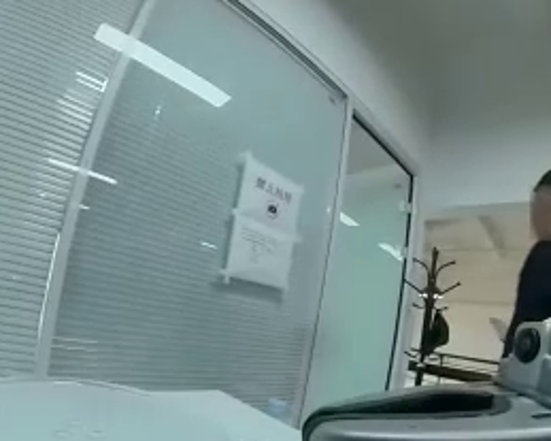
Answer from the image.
Q1. Estimate how far from the lens the spot at pixel (337,222) is. Report lengths in meters.
A1. It's roughly 1.52 meters from the lens.

Q2. What depth would a depth sensor at the camera report for the spot at pixel (67,73)? Report lengths in meters.
A2. 0.79 meters from the camera.

Q3. Estimate how far from the lens the spot at pixel (298,327) is. Report lengths in meters.
A3. 1.30 meters.

